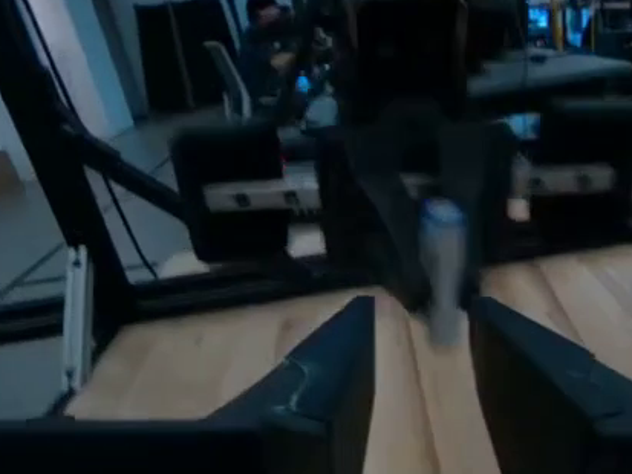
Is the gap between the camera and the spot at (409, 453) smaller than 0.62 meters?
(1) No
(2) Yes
2
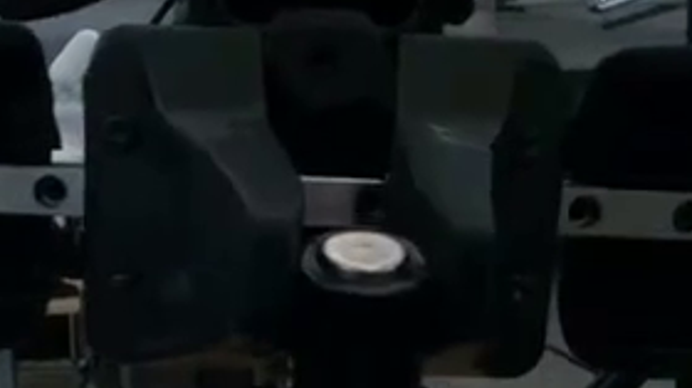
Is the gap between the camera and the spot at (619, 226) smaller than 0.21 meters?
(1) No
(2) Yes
2
